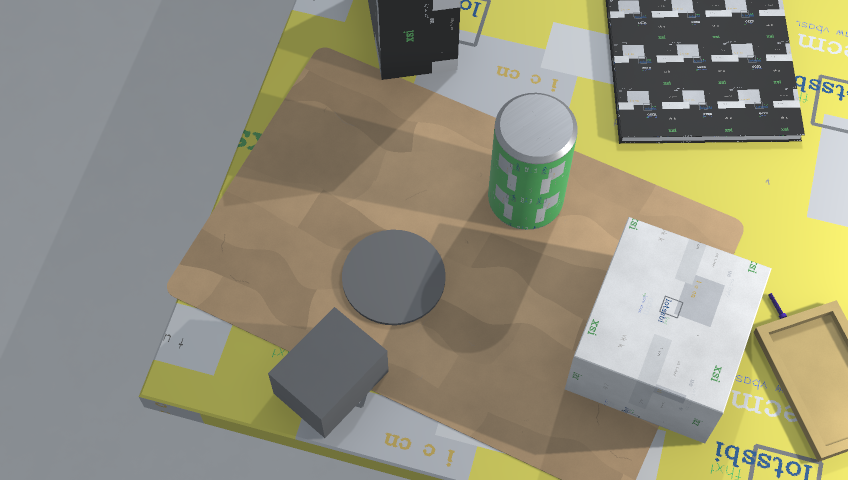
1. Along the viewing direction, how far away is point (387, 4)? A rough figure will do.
1132 mm
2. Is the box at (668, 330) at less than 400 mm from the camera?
No
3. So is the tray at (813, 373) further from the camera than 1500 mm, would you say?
No
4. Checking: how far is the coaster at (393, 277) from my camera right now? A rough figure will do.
1140 mm
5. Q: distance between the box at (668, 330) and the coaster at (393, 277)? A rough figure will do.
238 mm
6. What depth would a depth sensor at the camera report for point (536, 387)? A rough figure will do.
1100 mm
